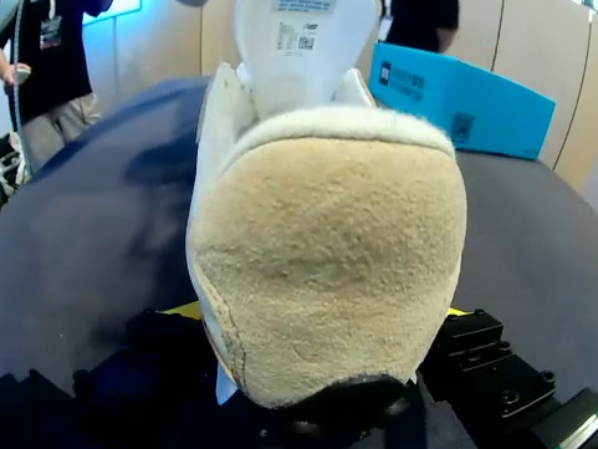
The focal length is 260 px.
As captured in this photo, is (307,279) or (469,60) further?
(469,60)

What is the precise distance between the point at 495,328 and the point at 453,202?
0.172 ft

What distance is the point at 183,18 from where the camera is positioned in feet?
4.245

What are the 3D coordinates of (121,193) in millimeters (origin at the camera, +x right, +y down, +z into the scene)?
(-182, -27, 221)

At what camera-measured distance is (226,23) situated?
1308 mm

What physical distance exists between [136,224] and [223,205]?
18.3 cm

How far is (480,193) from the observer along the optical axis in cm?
25.5

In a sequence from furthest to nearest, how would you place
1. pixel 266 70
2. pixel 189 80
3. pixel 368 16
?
pixel 189 80 > pixel 266 70 > pixel 368 16

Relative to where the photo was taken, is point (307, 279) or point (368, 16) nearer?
point (307, 279)

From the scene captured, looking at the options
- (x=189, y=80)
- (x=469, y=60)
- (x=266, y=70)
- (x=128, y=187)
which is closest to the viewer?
(x=266, y=70)

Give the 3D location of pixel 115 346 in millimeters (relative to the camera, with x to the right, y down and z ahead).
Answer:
(-107, 73, 112)

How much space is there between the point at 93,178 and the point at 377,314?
0.330 m

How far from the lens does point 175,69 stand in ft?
5.077

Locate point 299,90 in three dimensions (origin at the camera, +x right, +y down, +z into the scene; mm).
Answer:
(-1, -78, 139)

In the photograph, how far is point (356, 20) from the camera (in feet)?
0.361

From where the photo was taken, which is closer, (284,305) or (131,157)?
(284,305)

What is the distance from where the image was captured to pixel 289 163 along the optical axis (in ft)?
0.159

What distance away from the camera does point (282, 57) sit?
0.126m

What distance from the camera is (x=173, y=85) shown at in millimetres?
638

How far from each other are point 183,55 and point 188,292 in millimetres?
1997

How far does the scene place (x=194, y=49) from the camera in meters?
1.464

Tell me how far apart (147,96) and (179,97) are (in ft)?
0.457

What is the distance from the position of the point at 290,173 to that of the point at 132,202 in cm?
22.6
